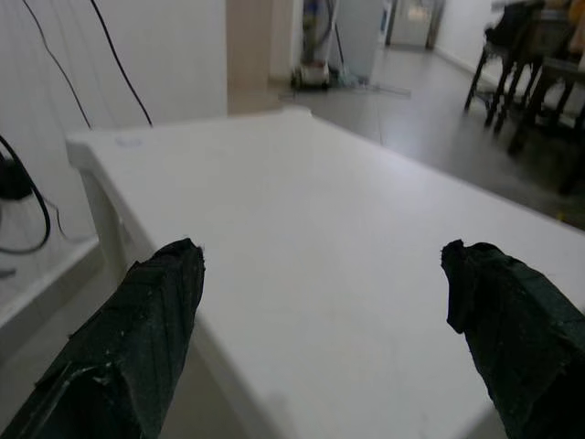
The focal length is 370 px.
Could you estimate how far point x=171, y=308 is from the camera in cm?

The camera is 8.2 centimeters from point x=171, y=308.

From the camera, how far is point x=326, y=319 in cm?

The depth is 21.7 centimeters.

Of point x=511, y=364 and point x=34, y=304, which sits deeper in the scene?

The more distant is point x=34, y=304.

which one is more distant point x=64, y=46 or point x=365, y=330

Point x=64, y=46 sits farther back.

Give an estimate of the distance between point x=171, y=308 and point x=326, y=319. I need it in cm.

14.8 centimeters

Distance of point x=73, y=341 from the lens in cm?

The depth is 6.4 centimeters.

